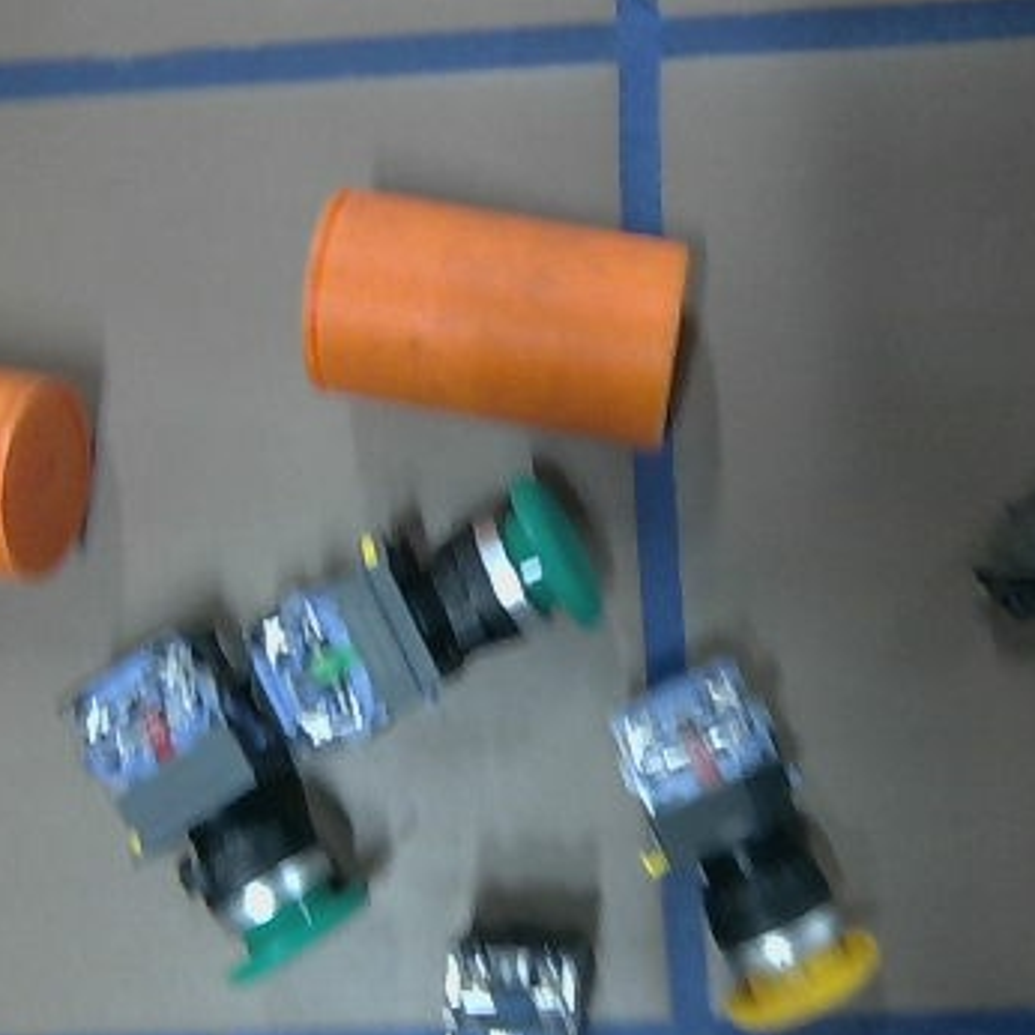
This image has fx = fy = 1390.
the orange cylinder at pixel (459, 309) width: 0.044 metres
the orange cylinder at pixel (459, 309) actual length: 0.081 metres
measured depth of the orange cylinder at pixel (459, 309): 0.299 metres
